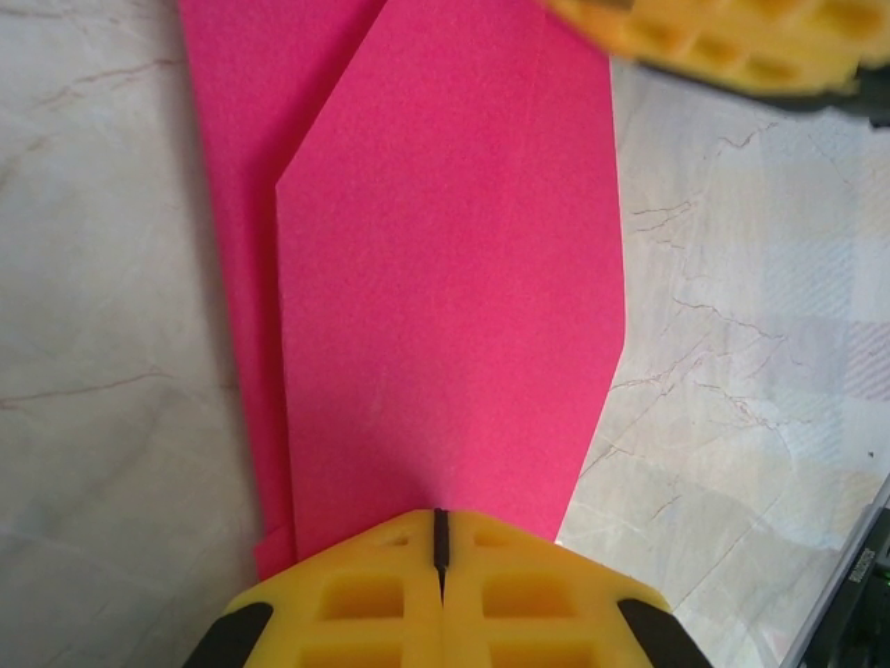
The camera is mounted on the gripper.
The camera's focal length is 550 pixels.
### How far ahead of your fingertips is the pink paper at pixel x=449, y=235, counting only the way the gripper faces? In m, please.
~0.018 m.

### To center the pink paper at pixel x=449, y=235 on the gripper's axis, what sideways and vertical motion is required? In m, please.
Right 0.001 m; up 0.048 m.

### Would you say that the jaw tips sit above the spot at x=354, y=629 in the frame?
Yes.

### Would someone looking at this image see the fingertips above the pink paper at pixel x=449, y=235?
No.

